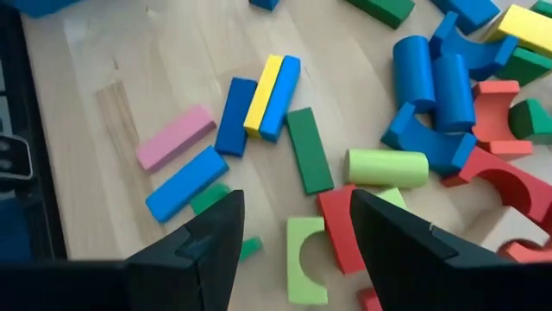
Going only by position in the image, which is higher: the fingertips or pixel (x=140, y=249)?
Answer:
The fingertips
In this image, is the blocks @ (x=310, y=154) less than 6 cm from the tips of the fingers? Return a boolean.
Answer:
False
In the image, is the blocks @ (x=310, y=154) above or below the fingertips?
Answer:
Above
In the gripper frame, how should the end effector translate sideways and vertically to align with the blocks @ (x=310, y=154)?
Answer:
Right: 2.0 cm, then down: 2.7 cm
